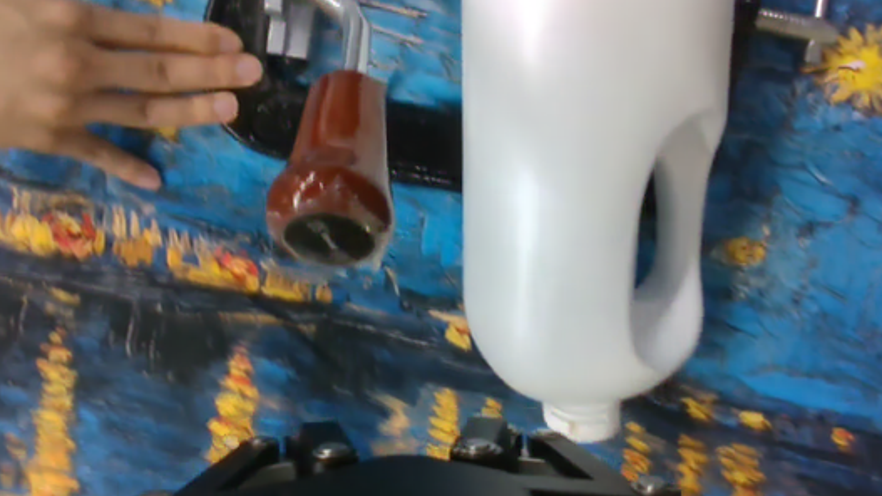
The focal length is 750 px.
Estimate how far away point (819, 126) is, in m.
0.428
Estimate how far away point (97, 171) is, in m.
0.445
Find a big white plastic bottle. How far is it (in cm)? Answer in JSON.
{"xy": [598, 2], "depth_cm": 31.0}
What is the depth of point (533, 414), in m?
0.454
